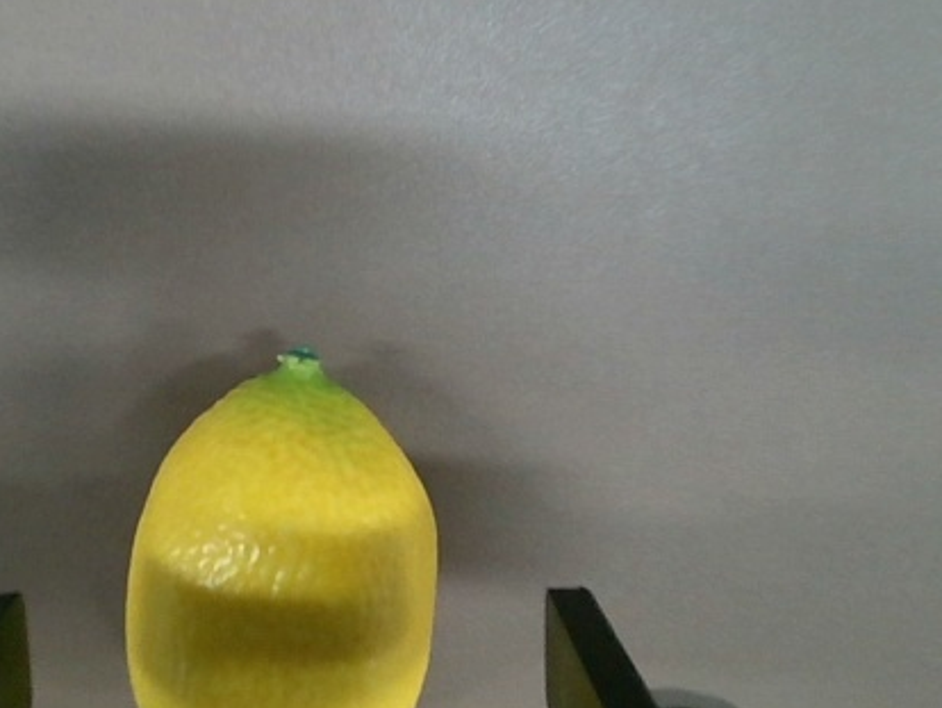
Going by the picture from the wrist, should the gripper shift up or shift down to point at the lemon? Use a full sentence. Pointing the TCP at the lemon means moving it in the image up.
